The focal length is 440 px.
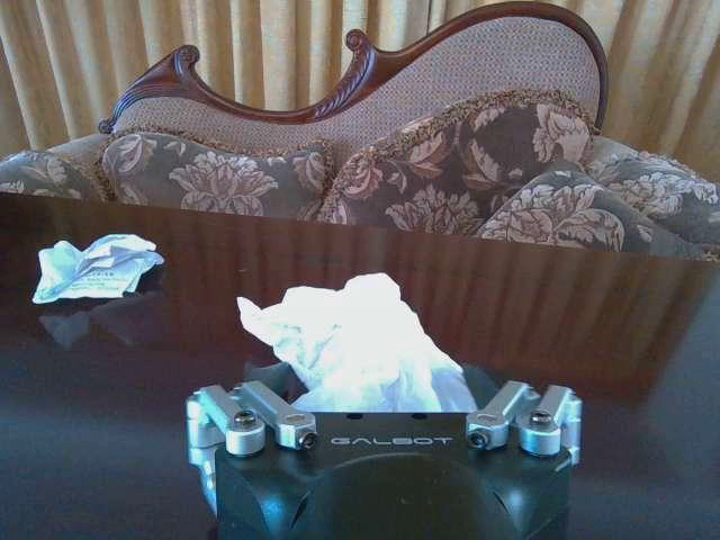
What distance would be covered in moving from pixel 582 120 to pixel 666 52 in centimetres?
103.6

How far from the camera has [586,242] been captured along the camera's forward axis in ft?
2.64

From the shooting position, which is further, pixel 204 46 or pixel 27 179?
pixel 204 46

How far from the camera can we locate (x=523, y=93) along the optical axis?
1168 mm

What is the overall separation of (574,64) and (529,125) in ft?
1.10

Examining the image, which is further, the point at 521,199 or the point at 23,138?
the point at 23,138

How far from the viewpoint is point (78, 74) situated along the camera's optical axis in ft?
6.62

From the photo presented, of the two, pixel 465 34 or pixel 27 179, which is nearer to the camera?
pixel 27 179

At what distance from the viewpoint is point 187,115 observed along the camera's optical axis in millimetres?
1463

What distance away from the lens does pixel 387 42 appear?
1.79 meters

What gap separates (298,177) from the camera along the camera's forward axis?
1350mm

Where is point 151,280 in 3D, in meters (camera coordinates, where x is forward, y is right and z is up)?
(0.296, -0.137, -0.006)

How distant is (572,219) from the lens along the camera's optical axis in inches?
33.30

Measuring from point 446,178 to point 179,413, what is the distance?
113.5 centimetres

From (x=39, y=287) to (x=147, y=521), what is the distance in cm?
17.1

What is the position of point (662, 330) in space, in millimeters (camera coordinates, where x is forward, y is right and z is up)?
(287, 203, -38)

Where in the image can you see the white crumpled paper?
(360, 343)

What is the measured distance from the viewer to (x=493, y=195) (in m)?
1.23
